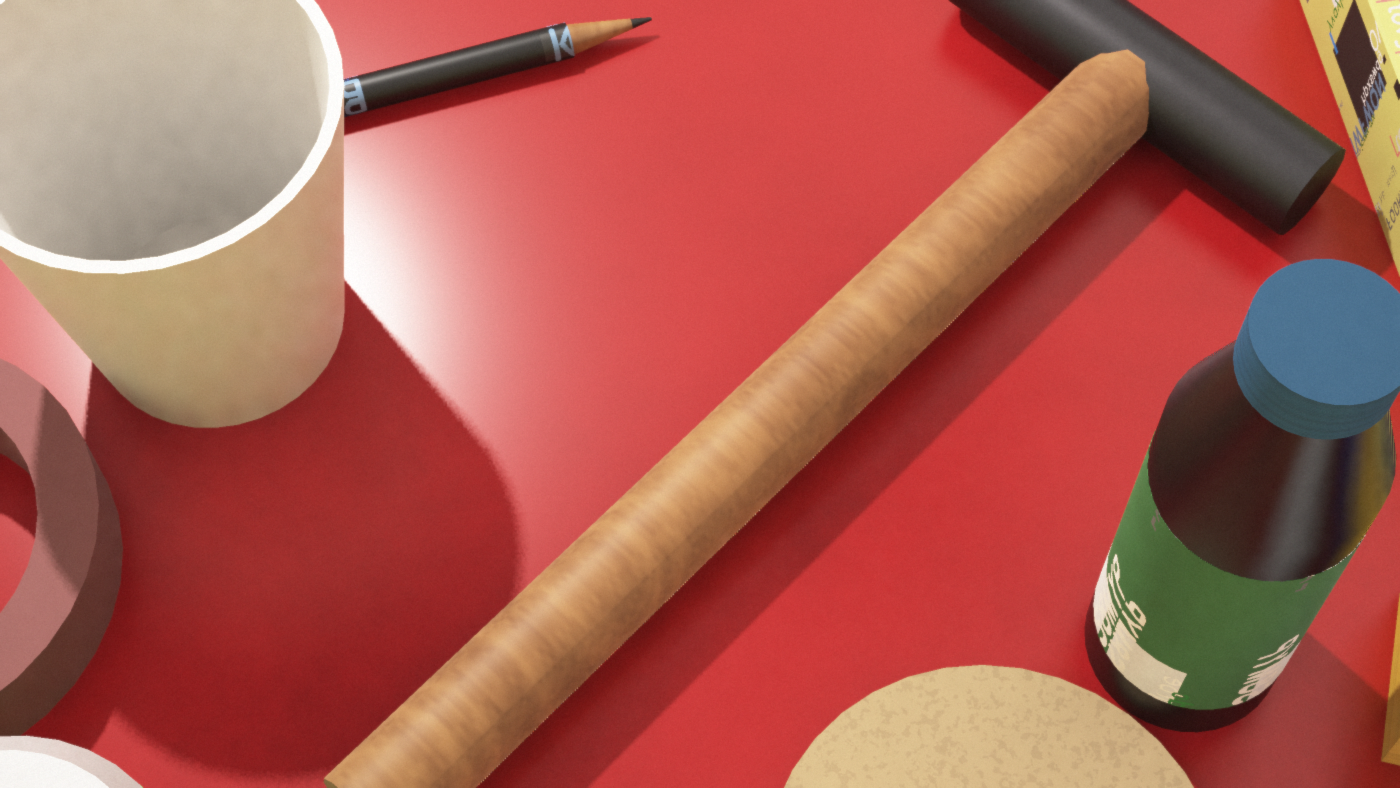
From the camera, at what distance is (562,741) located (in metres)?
0.51

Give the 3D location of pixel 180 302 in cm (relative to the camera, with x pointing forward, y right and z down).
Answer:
(47.8, -11.1, -2.0)

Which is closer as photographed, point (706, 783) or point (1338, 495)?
point (1338, 495)

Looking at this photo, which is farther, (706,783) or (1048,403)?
(1048,403)

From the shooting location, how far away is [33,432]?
1.713ft

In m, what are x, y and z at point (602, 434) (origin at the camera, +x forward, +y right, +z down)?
(0.548, -0.024, 0.010)

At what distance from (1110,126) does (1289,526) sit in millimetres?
173

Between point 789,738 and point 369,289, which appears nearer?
point 789,738

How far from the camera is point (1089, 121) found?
1.844 ft

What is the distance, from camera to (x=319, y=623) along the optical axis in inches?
20.66

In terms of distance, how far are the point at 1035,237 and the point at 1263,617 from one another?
14.0cm

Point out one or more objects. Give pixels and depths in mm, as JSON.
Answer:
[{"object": "pen", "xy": [477, 63], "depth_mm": 591}]

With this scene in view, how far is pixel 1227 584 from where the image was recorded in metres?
0.44

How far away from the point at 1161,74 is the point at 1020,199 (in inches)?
2.10

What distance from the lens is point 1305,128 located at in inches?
22.08

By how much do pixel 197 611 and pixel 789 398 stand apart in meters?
0.15

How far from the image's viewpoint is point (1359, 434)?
1.329ft

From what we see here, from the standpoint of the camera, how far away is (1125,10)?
1.895 feet
